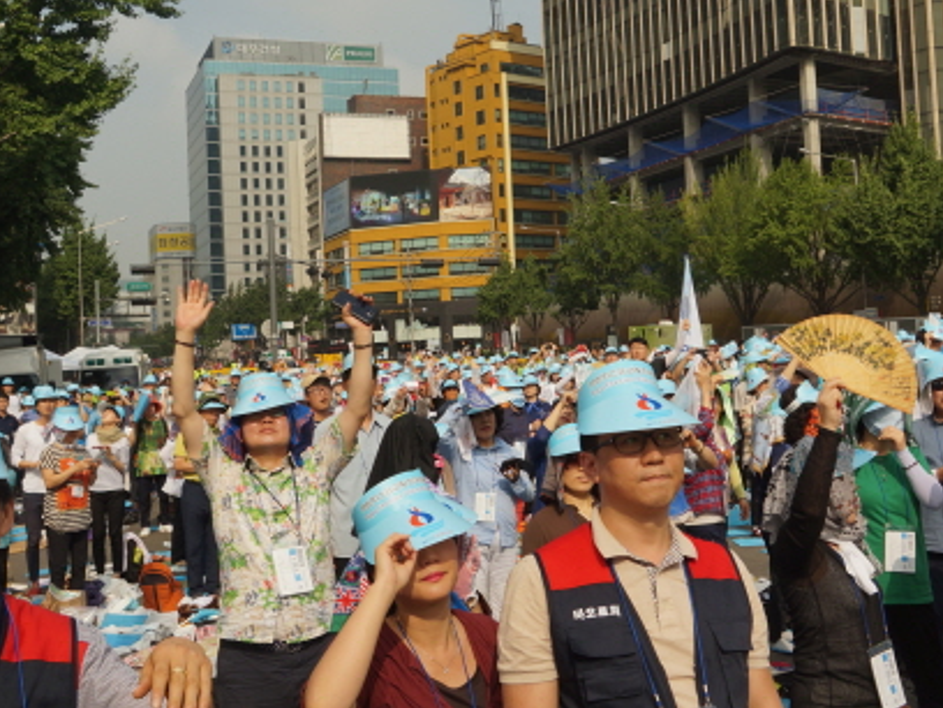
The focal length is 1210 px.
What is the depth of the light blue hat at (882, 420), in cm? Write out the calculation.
Edge pixels: (855, 419), (904, 419)
Actual size ≈ 19.5 cm
Size in pixels = 904 − 855 = 49 px
Depth = focal length × actual size / size in pixels = 1210 × 19.5 / 49 = 481.5 cm
